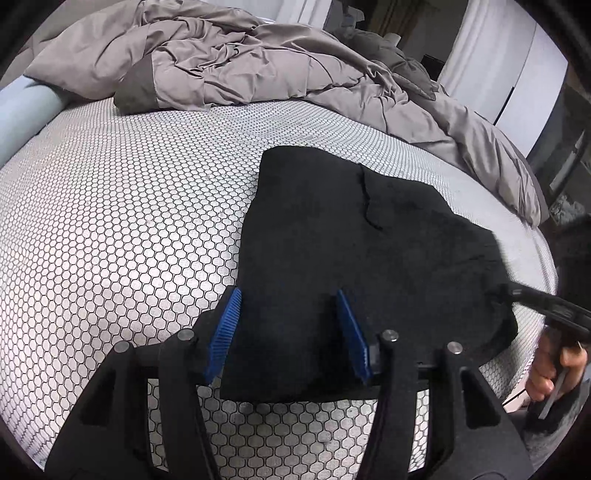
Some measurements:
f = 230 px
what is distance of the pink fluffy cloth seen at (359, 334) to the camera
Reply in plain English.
I can't see the pink fluffy cloth here.

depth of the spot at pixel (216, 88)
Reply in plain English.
In this image, the depth of the spot at pixel (216, 88) is roughly 42.1 cm.

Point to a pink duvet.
I don't see the pink duvet anywhere in the frame.

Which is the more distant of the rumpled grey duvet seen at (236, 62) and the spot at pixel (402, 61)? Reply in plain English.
Given the rumpled grey duvet seen at (236, 62) and the spot at pixel (402, 61), the farther one from the lens is the spot at pixel (402, 61).

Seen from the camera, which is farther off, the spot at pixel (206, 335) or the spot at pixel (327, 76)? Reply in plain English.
In this photo, of the spot at pixel (206, 335) and the spot at pixel (327, 76), the more distant one is the spot at pixel (327, 76).

